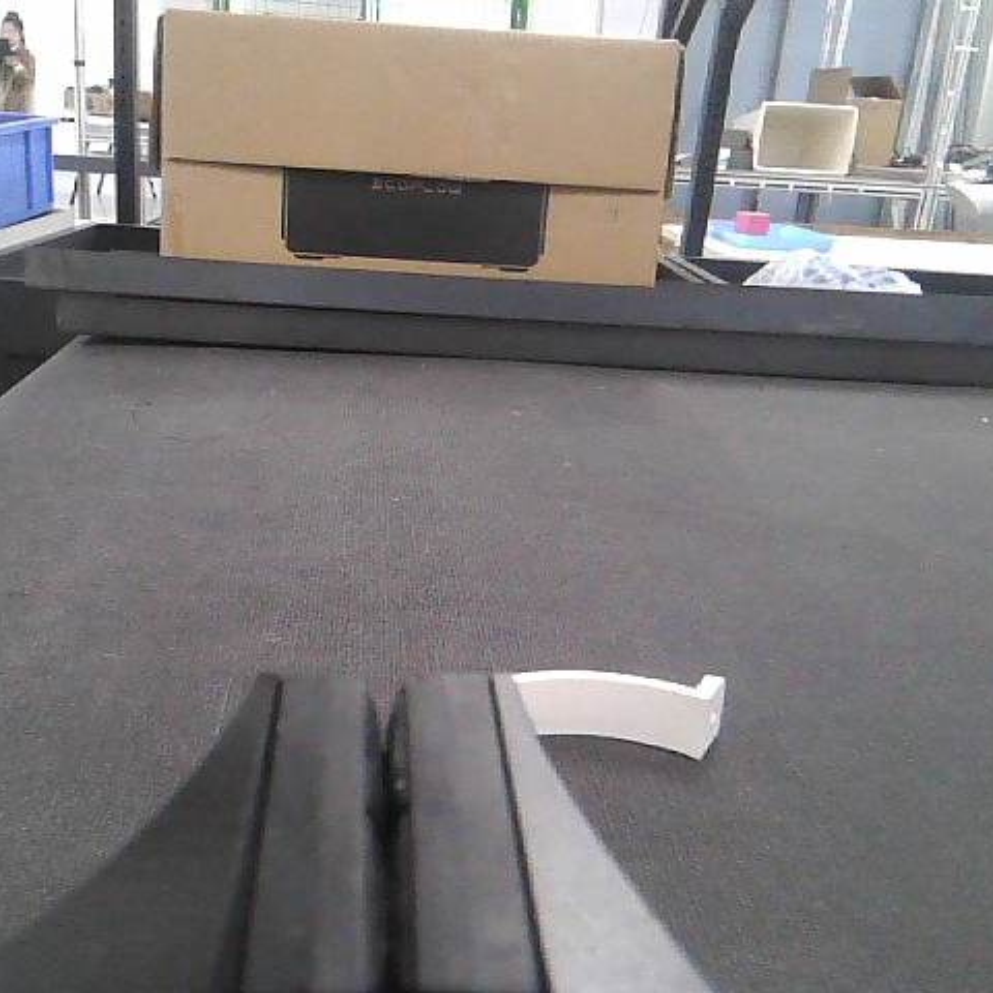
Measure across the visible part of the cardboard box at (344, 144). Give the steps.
Physical size: about 44.1 cm
Endpoints: (163, 133), (667, 164)
Size in pixels = sqrt((667 - 163)^2 + (164 - 133)^2) = 505 px
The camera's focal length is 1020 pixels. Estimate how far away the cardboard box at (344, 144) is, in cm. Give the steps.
Distance from the camera = focal length * physical size / size in pixels = 1020 * 44.1 / 505 = 89.1 cm
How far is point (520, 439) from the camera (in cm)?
72.7
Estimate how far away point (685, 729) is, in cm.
38.5
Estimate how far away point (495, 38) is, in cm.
90.7
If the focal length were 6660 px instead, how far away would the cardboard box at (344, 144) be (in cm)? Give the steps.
Distance from the camera = focal length * physical size / size in pixels = 6660 * 44.1 / 505 = 581.6 cm
